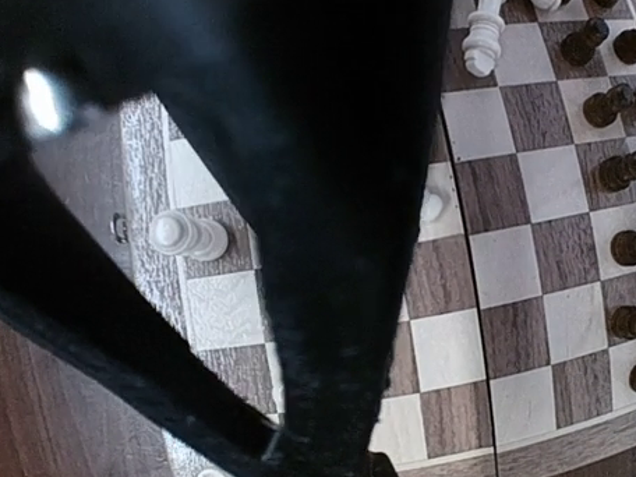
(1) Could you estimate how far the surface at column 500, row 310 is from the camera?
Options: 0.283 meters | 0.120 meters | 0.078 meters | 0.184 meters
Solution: 0.184 meters
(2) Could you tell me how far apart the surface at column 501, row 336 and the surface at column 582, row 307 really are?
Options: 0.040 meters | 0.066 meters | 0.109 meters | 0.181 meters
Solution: 0.040 meters
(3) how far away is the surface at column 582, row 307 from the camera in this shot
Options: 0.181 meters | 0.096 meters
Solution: 0.181 meters
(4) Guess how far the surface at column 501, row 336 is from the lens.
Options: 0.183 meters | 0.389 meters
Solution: 0.183 meters
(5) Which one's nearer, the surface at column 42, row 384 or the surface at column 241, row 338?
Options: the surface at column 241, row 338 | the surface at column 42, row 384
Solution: the surface at column 241, row 338
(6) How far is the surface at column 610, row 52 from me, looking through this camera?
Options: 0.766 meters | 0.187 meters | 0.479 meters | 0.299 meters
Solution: 0.187 meters
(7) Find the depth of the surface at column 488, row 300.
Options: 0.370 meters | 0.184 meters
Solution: 0.184 meters
